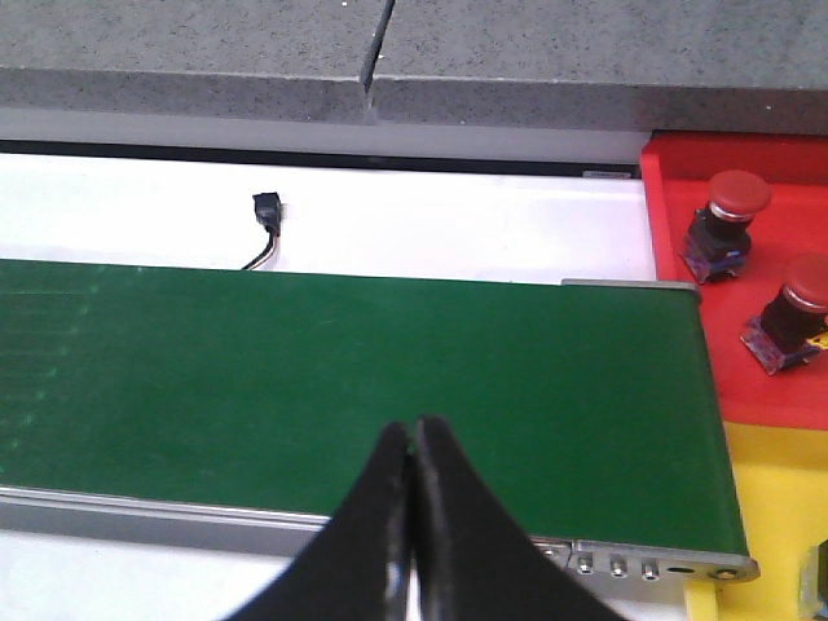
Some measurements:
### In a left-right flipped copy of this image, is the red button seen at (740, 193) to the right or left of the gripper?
left

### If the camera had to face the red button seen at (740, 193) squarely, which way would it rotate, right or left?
right

